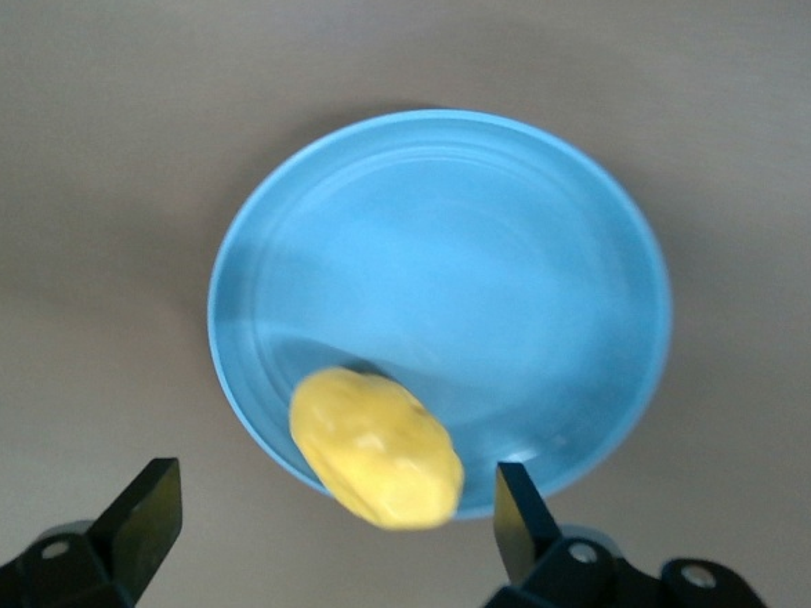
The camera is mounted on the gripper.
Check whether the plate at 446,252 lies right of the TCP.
yes

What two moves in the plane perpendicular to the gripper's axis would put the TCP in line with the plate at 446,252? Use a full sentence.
Aligning the claw with the plate at 446,252 in gripper coordinates takes 4 cm right and 6 cm up.

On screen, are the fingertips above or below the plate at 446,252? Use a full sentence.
In the 2D image, the fingertips are below the plate at 446,252.

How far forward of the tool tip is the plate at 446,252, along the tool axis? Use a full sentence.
The plate at 446,252 lies ahead of the gripper tips, along the gripper axis, by 8 cm.

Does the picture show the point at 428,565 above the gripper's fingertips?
No.

